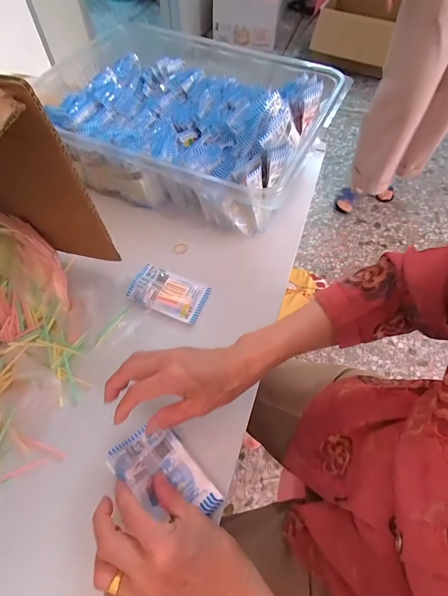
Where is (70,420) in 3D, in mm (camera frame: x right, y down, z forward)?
(-182, 146, 397)

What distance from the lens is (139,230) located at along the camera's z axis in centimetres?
54.8

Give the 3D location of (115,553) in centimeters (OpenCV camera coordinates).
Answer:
(-8.9, 20.9, 27.4)

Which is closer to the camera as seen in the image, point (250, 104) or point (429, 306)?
point (429, 306)

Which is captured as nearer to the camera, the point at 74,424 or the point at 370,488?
the point at 370,488

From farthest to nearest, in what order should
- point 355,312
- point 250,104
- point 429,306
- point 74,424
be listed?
1. point 250,104
2. point 74,424
3. point 355,312
4. point 429,306

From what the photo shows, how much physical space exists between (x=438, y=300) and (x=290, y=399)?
283mm

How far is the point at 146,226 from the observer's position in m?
0.548

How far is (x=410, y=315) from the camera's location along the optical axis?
34.9 centimetres

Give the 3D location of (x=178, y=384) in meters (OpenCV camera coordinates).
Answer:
(-0.043, 0.082, 0.316)

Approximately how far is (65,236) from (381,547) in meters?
0.492

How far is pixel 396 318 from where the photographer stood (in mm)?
361

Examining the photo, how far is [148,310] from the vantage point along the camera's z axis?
0.455 metres

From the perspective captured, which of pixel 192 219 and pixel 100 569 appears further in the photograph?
pixel 192 219

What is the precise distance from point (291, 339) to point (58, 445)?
29.3 centimetres

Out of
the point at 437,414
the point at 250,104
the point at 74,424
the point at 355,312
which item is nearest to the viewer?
the point at 437,414

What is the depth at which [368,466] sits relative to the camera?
1.133 feet

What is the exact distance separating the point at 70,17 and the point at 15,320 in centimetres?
125.3

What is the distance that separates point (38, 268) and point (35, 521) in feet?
0.960

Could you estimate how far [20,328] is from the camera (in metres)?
0.423

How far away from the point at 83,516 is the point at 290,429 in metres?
0.303

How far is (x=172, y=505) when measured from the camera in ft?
1.027

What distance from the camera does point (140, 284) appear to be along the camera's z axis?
469 millimetres
